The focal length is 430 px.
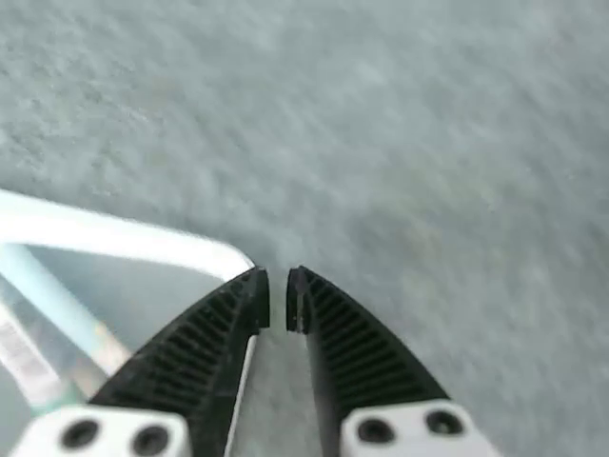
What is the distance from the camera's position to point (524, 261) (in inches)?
6.81

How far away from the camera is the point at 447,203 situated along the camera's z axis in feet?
0.541

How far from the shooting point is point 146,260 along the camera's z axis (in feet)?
0.570

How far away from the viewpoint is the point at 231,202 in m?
0.168

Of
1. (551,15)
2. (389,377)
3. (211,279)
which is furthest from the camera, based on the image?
(211,279)

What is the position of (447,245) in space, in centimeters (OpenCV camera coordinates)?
(5.9, 0.8, 17.1)

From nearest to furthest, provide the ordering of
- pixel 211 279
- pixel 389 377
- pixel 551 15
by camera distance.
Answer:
pixel 389 377
pixel 551 15
pixel 211 279

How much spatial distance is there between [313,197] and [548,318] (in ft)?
0.368

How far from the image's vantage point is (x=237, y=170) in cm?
16.3

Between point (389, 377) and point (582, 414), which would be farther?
point (582, 414)

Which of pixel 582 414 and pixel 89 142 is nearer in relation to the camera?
pixel 89 142

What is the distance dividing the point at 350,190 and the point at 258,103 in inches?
1.84

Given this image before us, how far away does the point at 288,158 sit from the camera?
161mm

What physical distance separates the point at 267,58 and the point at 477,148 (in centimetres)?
8.1

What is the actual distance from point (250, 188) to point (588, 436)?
0.199 meters

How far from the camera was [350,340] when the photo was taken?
10.3cm

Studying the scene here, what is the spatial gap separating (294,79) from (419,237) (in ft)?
0.252

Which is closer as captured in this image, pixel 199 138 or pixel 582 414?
pixel 199 138

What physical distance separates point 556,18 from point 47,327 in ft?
0.734

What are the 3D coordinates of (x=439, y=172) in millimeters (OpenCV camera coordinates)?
(52, -19, 161)

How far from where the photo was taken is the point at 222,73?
0.494 ft

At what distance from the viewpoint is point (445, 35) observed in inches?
5.66

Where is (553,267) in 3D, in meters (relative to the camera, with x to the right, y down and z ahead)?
(0.102, 0.017, 0.173)
